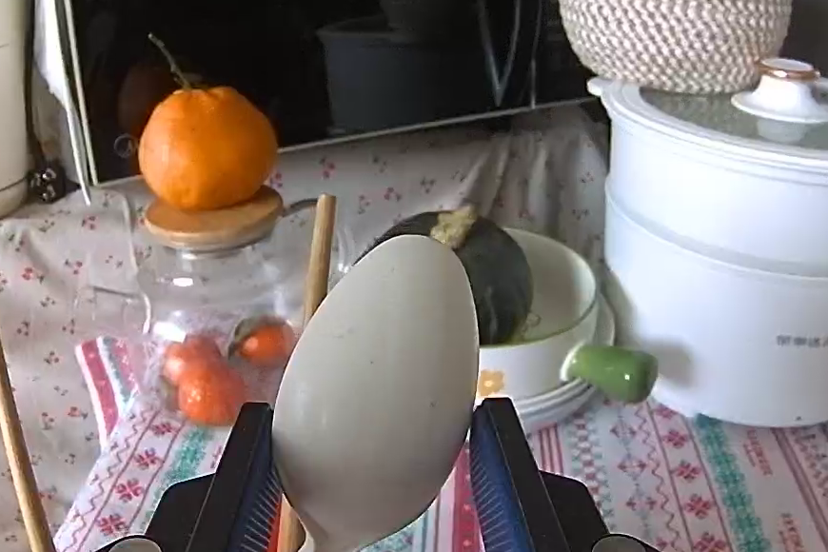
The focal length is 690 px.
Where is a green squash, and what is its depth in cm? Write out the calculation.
Location: (493, 261)
Opposite edges: (416, 215), (525, 318)
Apparent span = √((525 - 416)² + (318 - 215)²) = 150 px
Actual span ≈ 9.0 cm
Depth = focal length · actual span / apparent span = 690 · 9.0 / 150 = 41.4 cm
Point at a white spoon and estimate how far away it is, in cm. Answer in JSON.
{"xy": [376, 394], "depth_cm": 10.9}
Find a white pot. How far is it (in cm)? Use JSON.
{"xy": [810, 175], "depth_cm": 29.5}
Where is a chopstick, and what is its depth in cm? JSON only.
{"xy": [17, 454], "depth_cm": 16.9}
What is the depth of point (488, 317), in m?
0.375
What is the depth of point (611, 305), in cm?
43.2
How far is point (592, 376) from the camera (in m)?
0.360
